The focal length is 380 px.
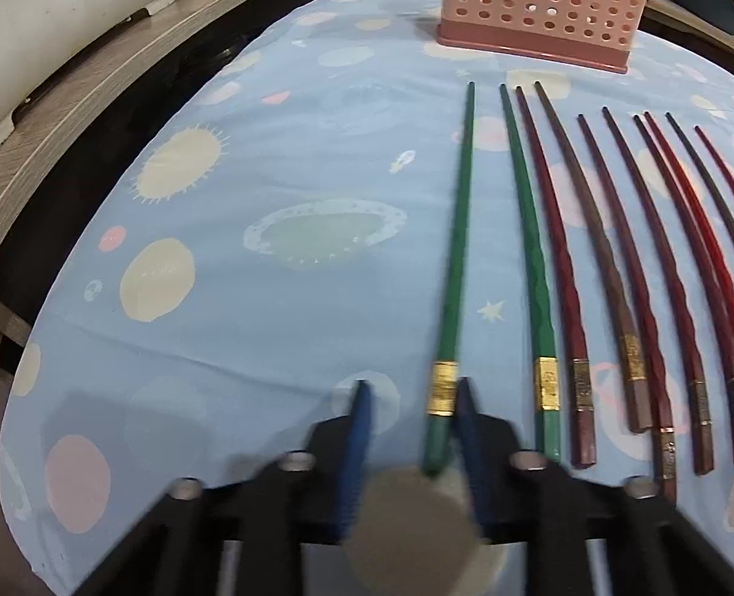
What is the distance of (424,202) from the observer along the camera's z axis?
171 millimetres

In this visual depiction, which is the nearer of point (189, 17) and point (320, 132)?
point (320, 132)

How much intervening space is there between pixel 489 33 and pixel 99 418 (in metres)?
0.374

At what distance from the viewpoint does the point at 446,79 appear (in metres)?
0.230

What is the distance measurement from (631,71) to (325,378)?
377 millimetres

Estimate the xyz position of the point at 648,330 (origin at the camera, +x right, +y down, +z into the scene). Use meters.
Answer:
(0.116, 0.014, 0.124)

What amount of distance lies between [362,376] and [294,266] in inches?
2.26

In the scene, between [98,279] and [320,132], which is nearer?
[98,279]

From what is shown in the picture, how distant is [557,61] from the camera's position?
0.824 ft

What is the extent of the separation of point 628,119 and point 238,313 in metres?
0.280

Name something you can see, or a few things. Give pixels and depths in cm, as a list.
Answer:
- perforated pink basket [540,10]: 21.8 cm
- tablecloth [227,274]: 16.2 cm
- outermost green chopstick [460,237]: 15.9 cm

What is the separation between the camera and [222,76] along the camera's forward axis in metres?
0.271

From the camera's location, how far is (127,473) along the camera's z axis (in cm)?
11.9

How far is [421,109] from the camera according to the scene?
0.211 metres

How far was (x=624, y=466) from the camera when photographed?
0.336 ft

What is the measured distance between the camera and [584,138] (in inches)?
7.46

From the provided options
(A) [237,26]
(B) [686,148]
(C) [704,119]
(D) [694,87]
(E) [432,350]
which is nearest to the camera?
(E) [432,350]

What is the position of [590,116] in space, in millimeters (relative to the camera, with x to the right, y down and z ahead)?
(149, -125, 202)
